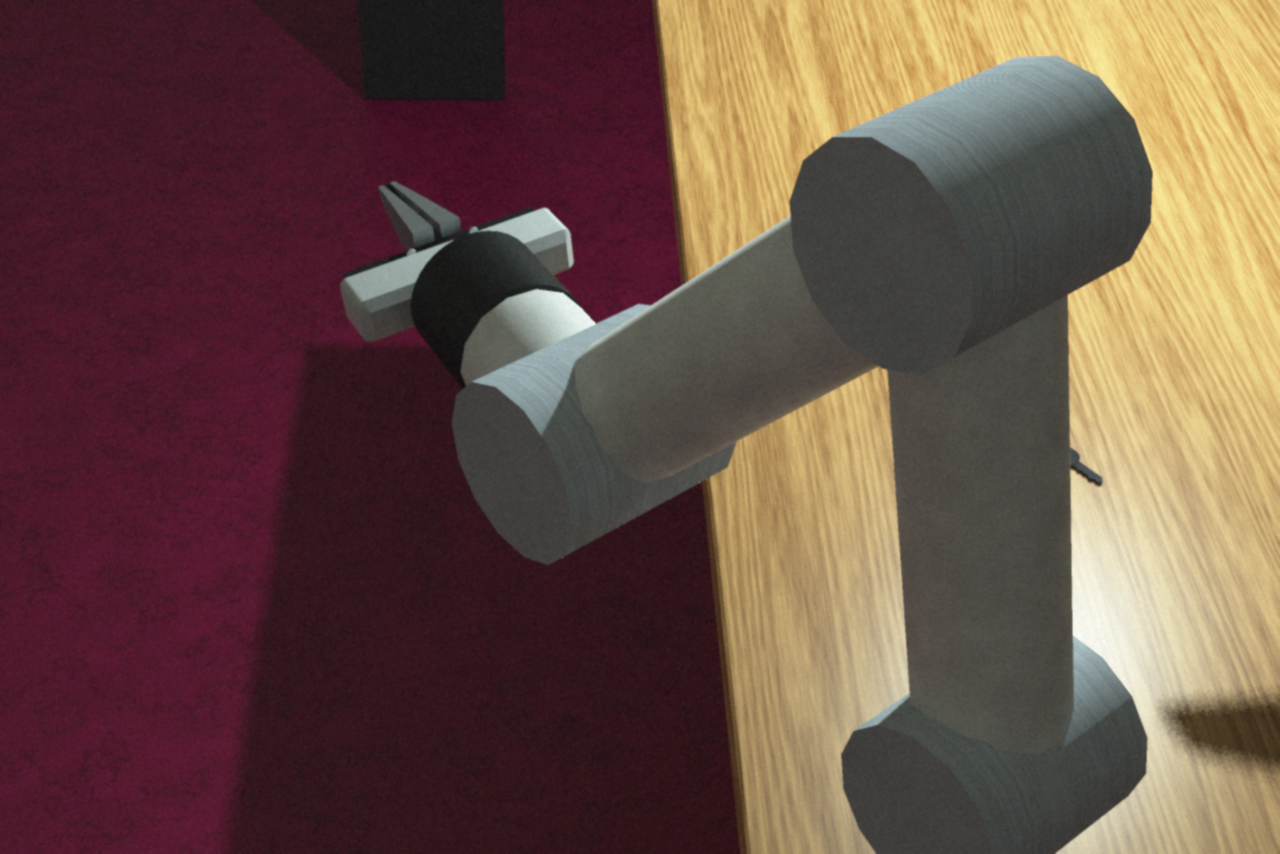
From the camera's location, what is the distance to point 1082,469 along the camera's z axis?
1190 mm

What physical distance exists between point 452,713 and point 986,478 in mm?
1384

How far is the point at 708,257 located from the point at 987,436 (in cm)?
74.3

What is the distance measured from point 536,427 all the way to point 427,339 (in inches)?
5.69

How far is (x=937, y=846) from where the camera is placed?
725 millimetres

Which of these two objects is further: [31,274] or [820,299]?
[31,274]

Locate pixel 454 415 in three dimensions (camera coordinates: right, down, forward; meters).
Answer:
(-0.081, -0.005, 0.798)

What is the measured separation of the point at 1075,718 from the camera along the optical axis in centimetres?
72.5

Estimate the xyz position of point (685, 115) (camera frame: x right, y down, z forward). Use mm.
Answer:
(38, -261, 1530)

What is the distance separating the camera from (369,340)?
2.897 ft

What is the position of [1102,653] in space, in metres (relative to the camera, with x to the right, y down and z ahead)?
(0.270, 0.132, 1.067)

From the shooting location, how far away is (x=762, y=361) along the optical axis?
681 mm

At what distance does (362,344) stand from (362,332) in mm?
1600

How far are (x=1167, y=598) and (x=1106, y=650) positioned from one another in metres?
0.064

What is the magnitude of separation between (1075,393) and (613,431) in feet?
1.958

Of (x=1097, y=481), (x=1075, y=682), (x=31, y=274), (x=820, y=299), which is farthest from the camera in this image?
(x=31, y=274)

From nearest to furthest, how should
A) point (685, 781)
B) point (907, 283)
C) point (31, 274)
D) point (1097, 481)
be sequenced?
point (907, 283), point (1097, 481), point (685, 781), point (31, 274)

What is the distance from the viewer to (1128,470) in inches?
47.02

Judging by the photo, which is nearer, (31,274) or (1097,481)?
(1097,481)

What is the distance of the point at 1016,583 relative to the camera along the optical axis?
67.2 centimetres

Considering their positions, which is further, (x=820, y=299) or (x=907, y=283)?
(x=820, y=299)

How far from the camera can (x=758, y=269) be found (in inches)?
26.50

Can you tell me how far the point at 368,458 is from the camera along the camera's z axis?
7.483 feet
